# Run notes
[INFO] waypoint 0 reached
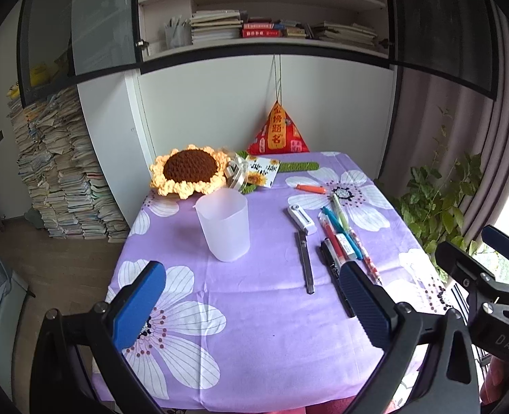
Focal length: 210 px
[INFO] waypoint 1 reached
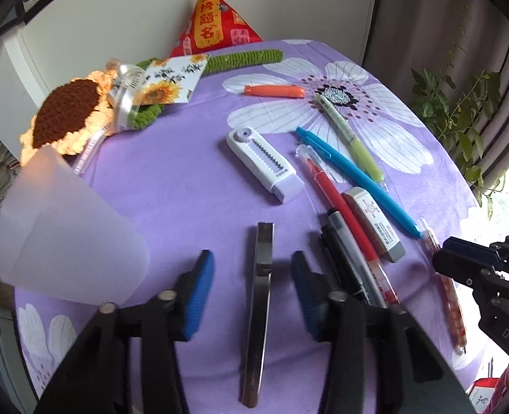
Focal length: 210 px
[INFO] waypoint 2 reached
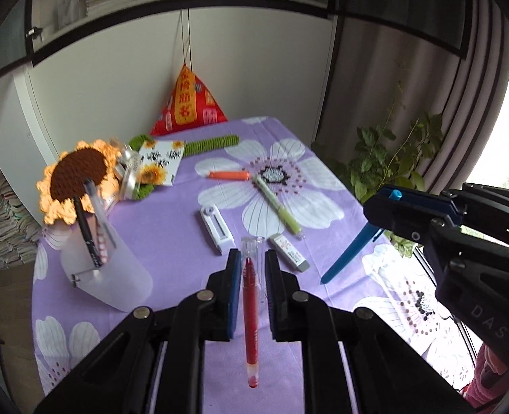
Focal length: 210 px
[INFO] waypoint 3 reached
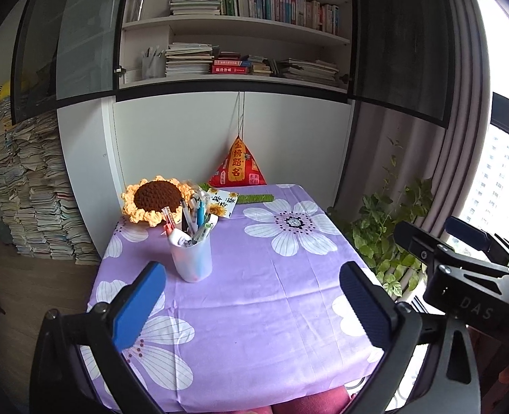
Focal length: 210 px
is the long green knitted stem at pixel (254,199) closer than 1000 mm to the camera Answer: yes
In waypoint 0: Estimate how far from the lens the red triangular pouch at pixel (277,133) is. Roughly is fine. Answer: It's about 642 mm away.
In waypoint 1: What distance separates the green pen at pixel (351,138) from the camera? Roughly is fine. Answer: Somewhere near 168 mm.
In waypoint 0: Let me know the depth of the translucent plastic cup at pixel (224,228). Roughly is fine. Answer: 283 mm from the camera.
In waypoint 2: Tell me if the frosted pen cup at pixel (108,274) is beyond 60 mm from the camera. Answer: yes
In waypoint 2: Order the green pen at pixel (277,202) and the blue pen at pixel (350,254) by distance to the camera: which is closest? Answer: The blue pen sits closer.
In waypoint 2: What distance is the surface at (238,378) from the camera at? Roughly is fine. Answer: Close to 158 mm.
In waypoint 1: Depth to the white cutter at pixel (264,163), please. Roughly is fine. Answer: 148 mm from the camera.
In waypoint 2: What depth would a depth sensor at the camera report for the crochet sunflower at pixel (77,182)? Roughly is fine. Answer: The crochet sunflower at pixel (77,182) sits about 246 mm away.
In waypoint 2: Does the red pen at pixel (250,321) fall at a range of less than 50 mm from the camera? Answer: no
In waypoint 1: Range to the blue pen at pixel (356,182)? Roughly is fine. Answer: It's roughly 153 mm from the lens.
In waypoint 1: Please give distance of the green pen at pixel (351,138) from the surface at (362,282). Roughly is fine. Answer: Around 125 mm.
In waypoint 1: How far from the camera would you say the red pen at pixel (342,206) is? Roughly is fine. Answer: About 138 mm.
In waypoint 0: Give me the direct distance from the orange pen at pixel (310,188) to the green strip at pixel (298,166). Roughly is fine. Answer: Looks like 91 mm.
